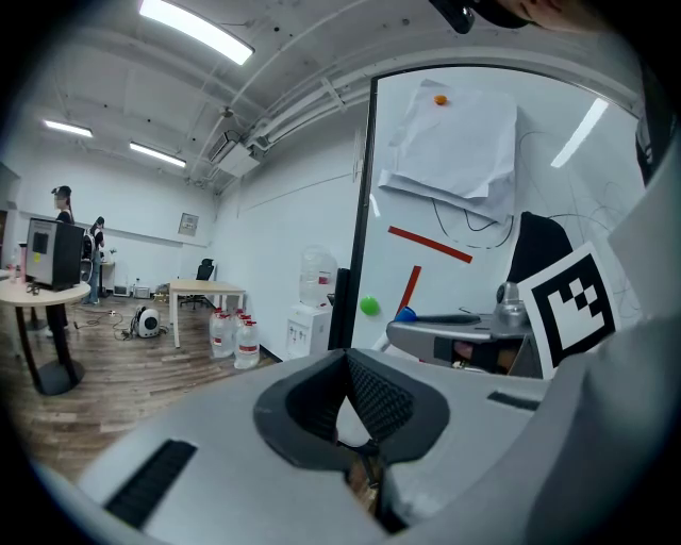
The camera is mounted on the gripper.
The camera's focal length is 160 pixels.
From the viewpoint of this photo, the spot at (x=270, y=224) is 6.6 ft away.
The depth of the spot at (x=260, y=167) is 8.0 ft.
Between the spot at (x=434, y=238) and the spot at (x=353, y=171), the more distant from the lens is the spot at (x=353, y=171).
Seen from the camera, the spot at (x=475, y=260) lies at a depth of 0.6 ft.
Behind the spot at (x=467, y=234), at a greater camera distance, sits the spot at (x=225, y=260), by 8.6 ft.
